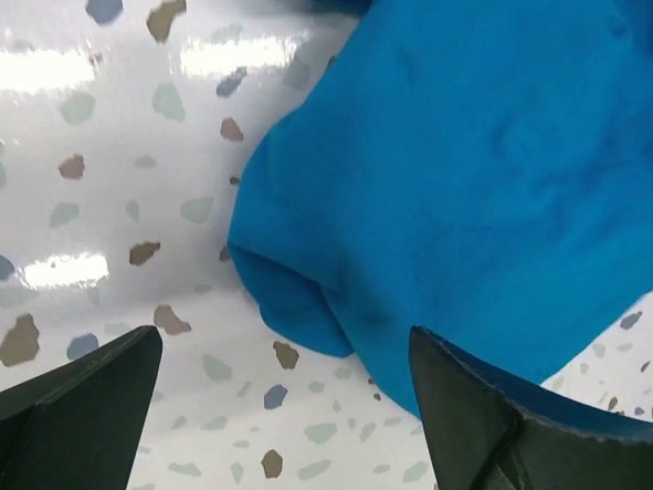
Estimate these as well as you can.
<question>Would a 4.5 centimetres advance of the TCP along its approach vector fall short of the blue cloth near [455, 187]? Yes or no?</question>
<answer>yes</answer>
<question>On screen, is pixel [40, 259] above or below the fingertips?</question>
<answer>above</answer>
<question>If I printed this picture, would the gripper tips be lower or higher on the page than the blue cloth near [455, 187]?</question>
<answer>lower</answer>
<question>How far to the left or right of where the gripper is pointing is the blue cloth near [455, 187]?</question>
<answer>right by 69 millimetres</answer>
